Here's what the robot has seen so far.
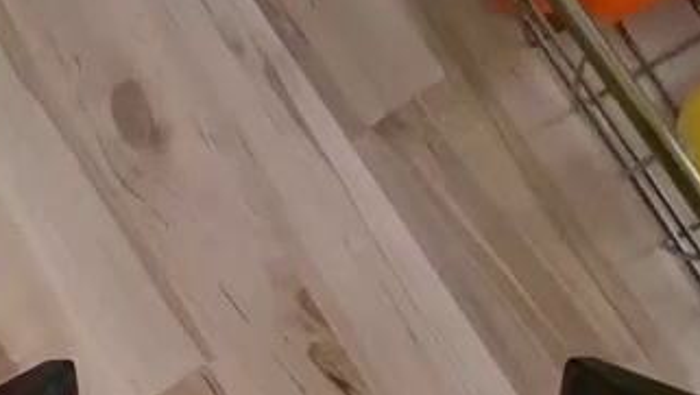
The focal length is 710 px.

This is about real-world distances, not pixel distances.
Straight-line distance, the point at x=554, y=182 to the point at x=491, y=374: 7.4 cm.
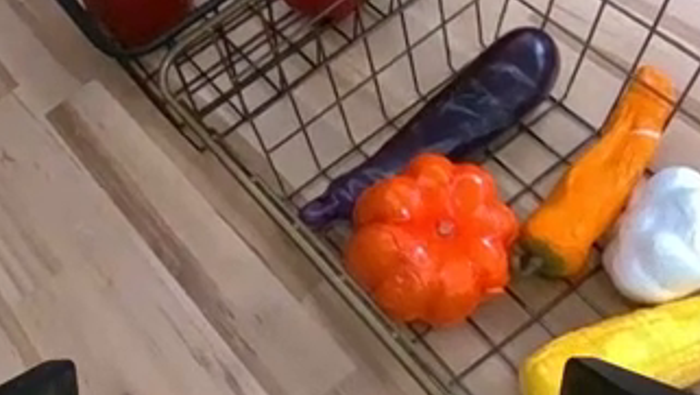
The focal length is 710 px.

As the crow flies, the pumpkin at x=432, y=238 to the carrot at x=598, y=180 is 9.2 cm.
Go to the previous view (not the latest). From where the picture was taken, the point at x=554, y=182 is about 27.2 cm away.
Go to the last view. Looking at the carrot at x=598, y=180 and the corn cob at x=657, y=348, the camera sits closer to the corn cob.
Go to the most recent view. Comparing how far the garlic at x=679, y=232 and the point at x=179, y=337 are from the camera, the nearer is the garlic at x=679, y=232.
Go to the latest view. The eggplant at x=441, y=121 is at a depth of 39.2 cm.
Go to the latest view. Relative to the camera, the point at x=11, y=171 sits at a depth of 46.0 cm.
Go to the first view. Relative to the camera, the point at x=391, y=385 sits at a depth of 26.5 cm.
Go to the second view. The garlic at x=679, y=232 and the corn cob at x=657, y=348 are 5.2 cm apart.
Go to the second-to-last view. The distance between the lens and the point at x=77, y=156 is 28.7 cm.
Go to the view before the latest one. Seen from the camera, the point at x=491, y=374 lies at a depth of 26.3 cm.
